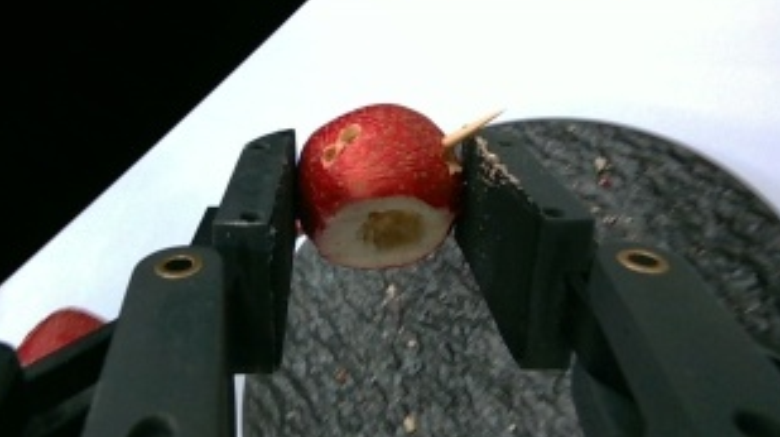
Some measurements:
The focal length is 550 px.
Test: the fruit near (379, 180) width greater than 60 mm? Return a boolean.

False

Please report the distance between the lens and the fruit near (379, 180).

Looks like 8.7 cm.

